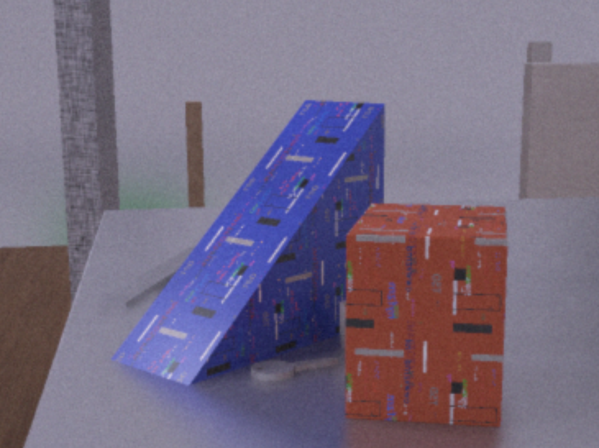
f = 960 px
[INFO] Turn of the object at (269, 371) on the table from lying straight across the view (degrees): 23 deg
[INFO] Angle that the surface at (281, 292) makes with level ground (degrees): 90 deg
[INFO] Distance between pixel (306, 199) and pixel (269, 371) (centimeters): 11 centimetres
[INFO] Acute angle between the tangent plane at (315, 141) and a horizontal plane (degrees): 40 deg
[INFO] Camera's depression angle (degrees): 10 deg
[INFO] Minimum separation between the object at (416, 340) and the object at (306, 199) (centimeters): 4 centimetres
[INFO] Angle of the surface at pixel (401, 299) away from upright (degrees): 0 deg
